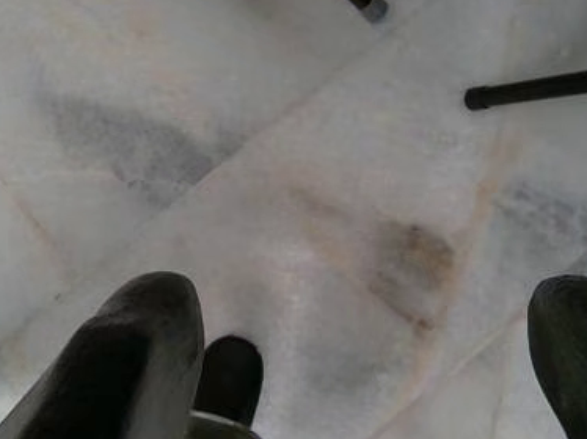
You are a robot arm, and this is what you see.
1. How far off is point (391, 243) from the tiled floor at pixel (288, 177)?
Roughly 12.5 cm.
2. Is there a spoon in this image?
No.
